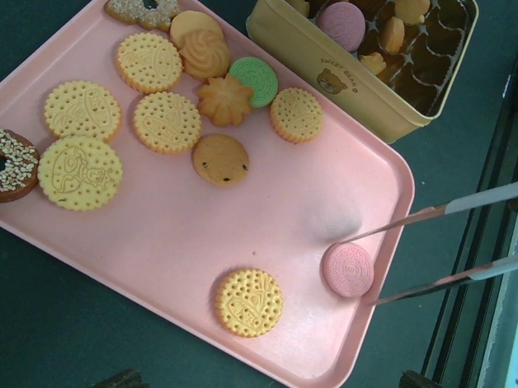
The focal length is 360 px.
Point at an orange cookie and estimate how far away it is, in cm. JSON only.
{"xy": [205, 53], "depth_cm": 27.5}
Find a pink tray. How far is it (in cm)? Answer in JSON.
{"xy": [179, 231], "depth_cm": 25.3}
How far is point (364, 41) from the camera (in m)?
0.307
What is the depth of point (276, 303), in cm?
25.7
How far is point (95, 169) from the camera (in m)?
0.229
